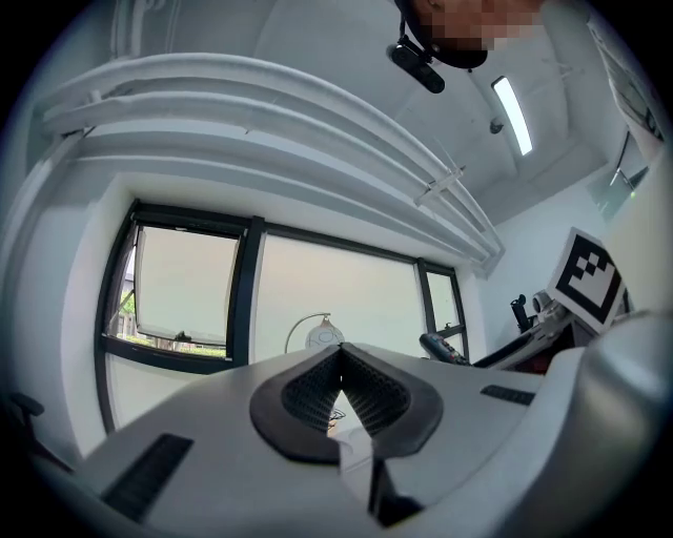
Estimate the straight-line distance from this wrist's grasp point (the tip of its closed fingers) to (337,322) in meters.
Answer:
1.001

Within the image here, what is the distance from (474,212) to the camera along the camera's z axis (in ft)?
3.933

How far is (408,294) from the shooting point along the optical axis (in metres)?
1.519

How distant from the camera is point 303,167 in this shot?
2.908ft

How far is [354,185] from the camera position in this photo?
1.041 metres

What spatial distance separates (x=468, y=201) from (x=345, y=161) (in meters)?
1.103

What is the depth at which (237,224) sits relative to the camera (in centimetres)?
89.5

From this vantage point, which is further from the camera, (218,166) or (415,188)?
(415,188)

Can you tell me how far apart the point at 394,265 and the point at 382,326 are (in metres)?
0.645

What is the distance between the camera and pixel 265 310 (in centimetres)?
87.5

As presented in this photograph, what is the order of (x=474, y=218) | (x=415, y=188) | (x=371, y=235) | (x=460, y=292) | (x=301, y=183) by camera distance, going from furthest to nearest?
(x=460, y=292) → (x=474, y=218) → (x=371, y=235) → (x=415, y=188) → (x=301, y=183)

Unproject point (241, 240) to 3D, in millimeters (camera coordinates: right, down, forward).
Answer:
(-595, -173, 879)

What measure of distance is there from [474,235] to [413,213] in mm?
1072

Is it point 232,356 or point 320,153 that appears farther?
point 320,153

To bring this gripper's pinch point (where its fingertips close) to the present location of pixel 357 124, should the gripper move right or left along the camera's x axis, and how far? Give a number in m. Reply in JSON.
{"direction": "right", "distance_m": 0.089}

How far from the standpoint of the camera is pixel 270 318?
0.873 meters

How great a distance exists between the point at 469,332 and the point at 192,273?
2.986 meters

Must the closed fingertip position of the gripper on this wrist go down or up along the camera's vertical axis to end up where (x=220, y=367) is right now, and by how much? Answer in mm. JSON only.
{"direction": "down", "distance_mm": 451}

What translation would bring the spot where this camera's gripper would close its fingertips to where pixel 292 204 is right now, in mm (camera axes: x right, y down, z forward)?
(-272, -425, 755)

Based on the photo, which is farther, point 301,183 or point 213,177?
point 301,183

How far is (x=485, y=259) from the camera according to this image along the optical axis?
2361 millimetres

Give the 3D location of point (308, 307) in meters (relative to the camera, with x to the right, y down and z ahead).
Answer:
(-0.193, 0.255, 1.005)

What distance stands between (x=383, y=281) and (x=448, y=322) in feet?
3.862

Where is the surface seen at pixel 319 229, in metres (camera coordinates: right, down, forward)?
(-0.141, -0.284, 1.138)

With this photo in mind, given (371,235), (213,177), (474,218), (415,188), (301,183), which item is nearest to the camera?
(213,177)

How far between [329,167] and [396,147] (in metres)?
0.418

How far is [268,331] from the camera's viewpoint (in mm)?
843
